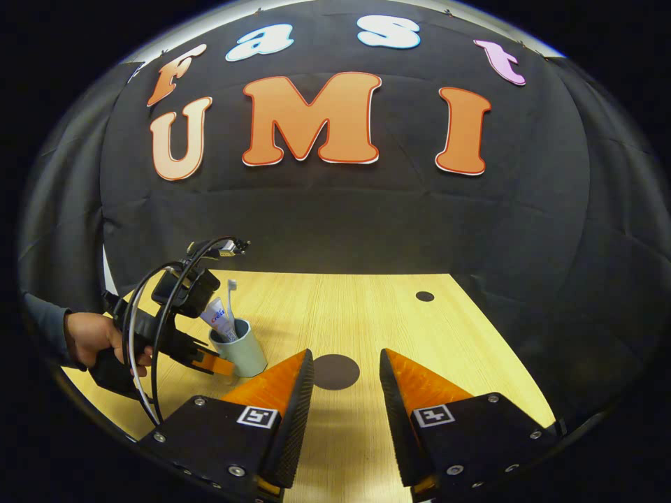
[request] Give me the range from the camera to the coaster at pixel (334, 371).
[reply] About 33.5cm.
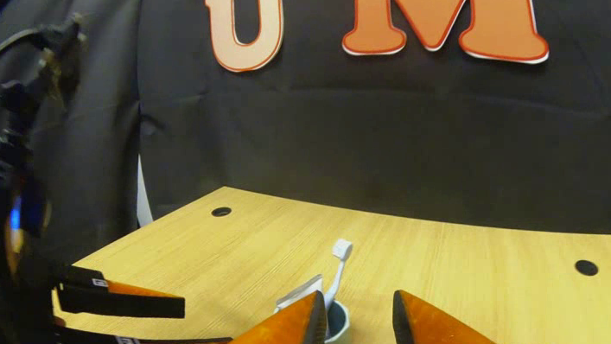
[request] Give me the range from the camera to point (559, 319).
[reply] About 20.0cm.
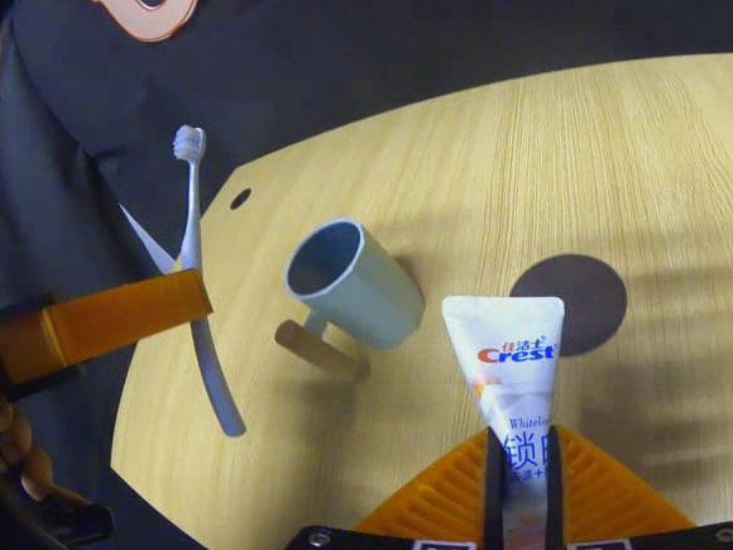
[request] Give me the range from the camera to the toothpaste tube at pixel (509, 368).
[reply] About 13.3cm.
